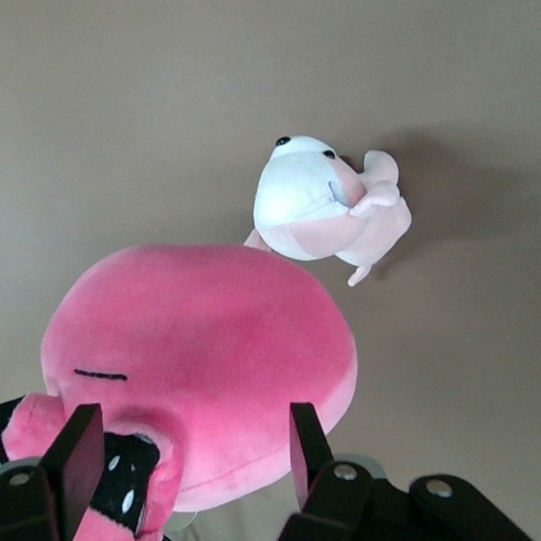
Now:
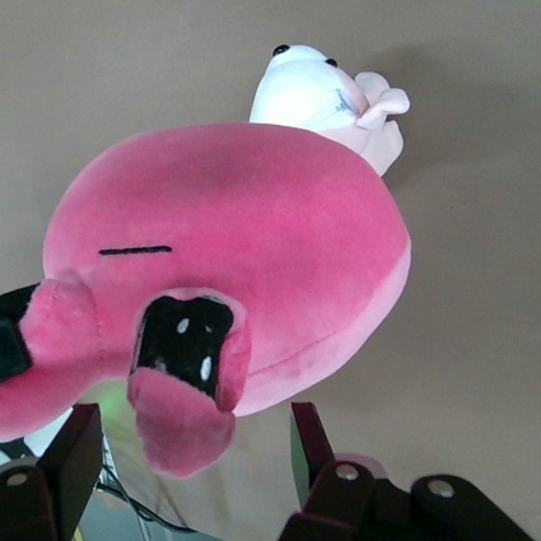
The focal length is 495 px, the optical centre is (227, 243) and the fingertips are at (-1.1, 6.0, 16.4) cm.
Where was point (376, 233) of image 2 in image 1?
[312, 365]
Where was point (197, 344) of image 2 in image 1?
[122, 481]
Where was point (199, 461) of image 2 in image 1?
out of view
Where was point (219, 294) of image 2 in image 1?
[150, 432]
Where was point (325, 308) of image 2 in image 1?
[255, 436]
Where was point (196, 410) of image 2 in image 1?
[112, 540]
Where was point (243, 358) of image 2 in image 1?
[171, 483]
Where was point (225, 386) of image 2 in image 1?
[153, 508]
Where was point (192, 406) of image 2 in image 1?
[109, 538]
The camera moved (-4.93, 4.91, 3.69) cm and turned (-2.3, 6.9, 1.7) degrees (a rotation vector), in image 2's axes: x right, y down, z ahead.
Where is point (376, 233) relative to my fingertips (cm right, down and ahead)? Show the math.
Match in image 1: (312, 365)
Lens distortion: small
Corrected for the turn = (312, 365) rotated by (2.3, -6.9, -1.7) degrees = (254, 341)
Parallax in x = 254 - 376 = -122 px
Pixels from centre = 254 - 227 = 27 px
Depth = (focal length × move right - pixels from centre × move ahead) / parallax = (495 × (-4.93) - 27 × 3.69) / (-122) = (-2440.35 - 99.63) / (-122) = -2539.98 / (-122) = 20.8 cm
Right of the camera = (x - centre x) × depth / focal length = (376 - 227) × 20.8 / 495 = 6.3 cm
Down from the camera = (y - centre y) × depth / focal length = (233 - 243) × 20.8 / 495 = -0.4 cm
From the fingertips = (right, down, depth) - fingertips = (6.3, -0.4, 20.8) - (-1.1, 6.0, 16.4) = (7.4, -6.4, 4.4) cm
Between the fingers? no
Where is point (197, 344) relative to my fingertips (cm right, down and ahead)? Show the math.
Match in image 1: (122, 481)
Lens distortion: small
Corrected for the turn = (122, 481) rotated by (2.3, -6.9, -1.7) degrees = (67, 468)
Parallax in x = 67 - 197 = -130 px
Pixels from centre = 67 - 227 = -160 px
Depth = (focal length × move right - pixels from centre × move ahead) / parallax = (495 × (-4.93) - (-160) × 3.69) / (-130) = (-2440.35 - (-590.4)) / (-130) = -1849.95 / (-130) = 14.2 cm
Right of the camera = (x - centre x) × depth / focal length = (197 - 227) × 14.2 / 495 = -0.9 cm
Down from the camera = (y - centre y) × depth / focal length = (344 - 243) × 14.2 / 495 = 2.9 cm
From the fingertips = (right, down, depth) - fingertips = (-0.9, 2.9, 14.2) - (-1.1, 6.0, 16.4) = (0.2, -3.1, -2.2) cm
Between the fingers? no
